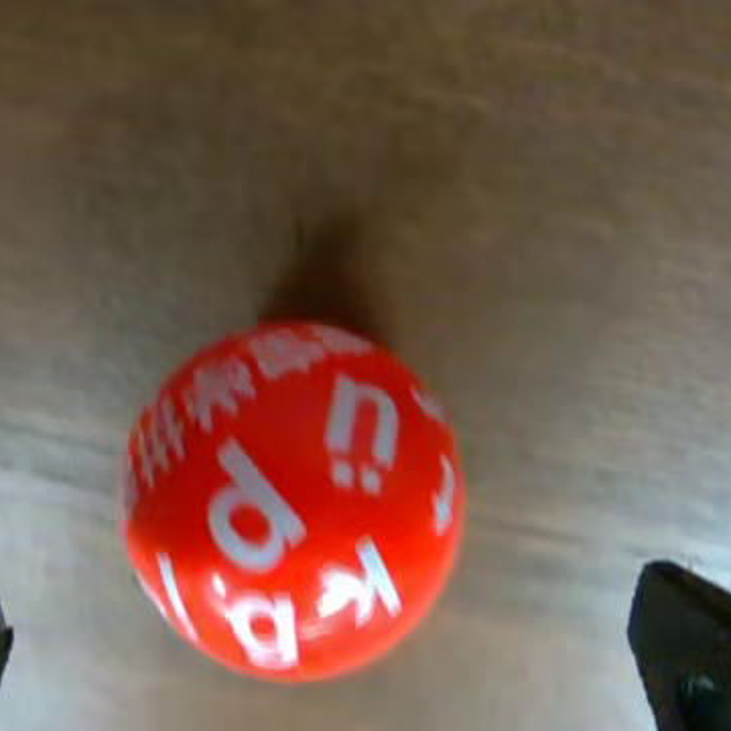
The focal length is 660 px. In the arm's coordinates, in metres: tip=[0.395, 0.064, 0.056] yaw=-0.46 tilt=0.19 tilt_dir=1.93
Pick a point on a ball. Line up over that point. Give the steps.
Ball: at (293, 478)
Spot straight below the gripper: (321, 585)
Gap right in the picture ≈ -0.005 m
Gap up in the picture ≈ 0.015 m
Picture right, in the arm's axes = (cos(yaw), sin(yaw)) = (cos(-0.46), sin(-0.46)) = (0.896, -0.444)
Picture up, in the arm's axes = (-sin(yaw), cos(yaw)) = (0.444, 0.896)
Move = gap right × picture right + gap up × picture up = -0.005 × (0.896, -0.444) + 0.015 × (0.444, 0.896) = (0.002, 0.016) m
Target = tip + move = (0.395, 0.064) + (0.002, 0.016) = (0.397, 0.080) m
Distance to move = √(0.002² + 0.016²) = 0.016 m
Lined up before the move (within 0.02 m)? 0.016 < 0.02, so yes
